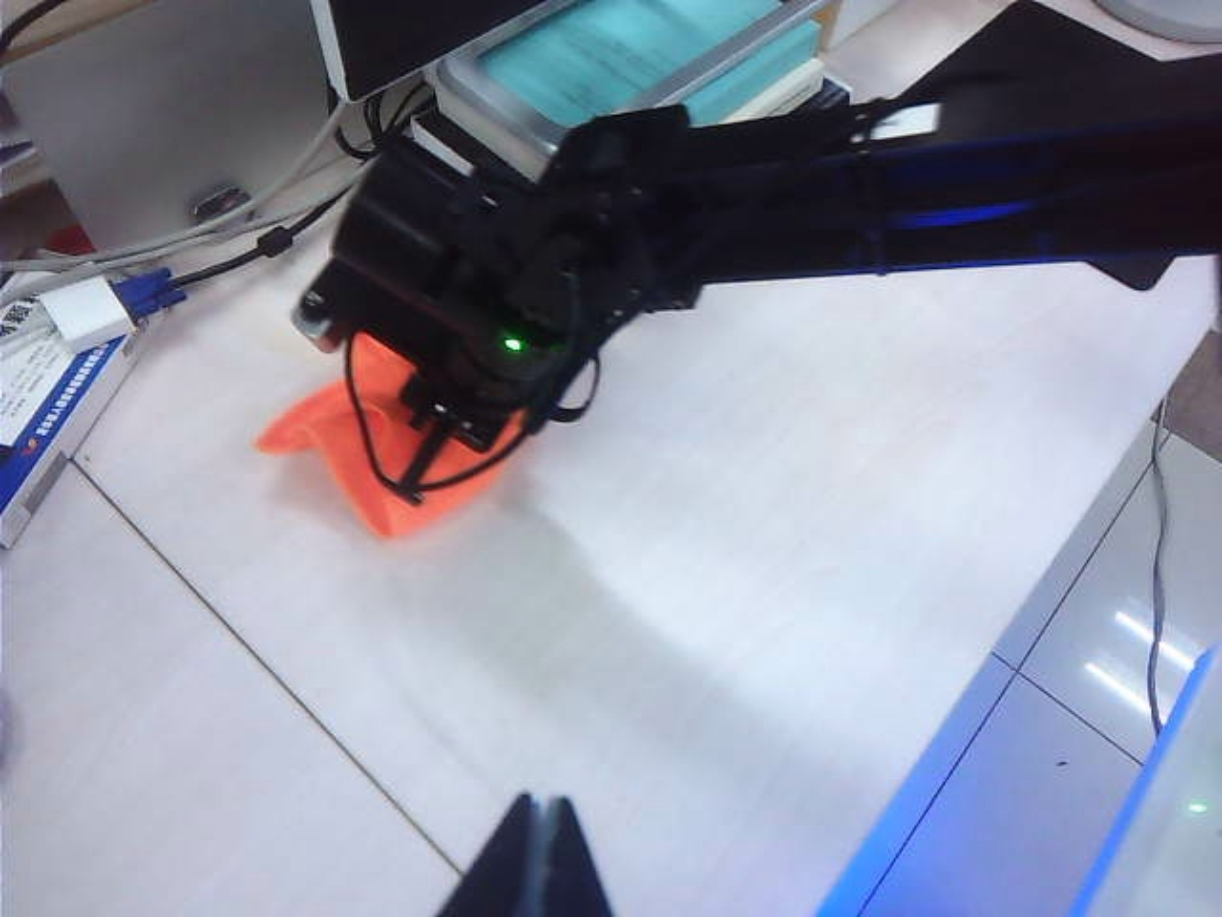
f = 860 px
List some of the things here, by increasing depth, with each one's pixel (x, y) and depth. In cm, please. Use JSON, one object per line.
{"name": "gray metal panel", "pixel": [140, 115], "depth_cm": 54.9}
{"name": "white cable adapter", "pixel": [86, 314], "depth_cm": 55.1}
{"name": "black flat panel", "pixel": [1028, 39], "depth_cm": 85.7}

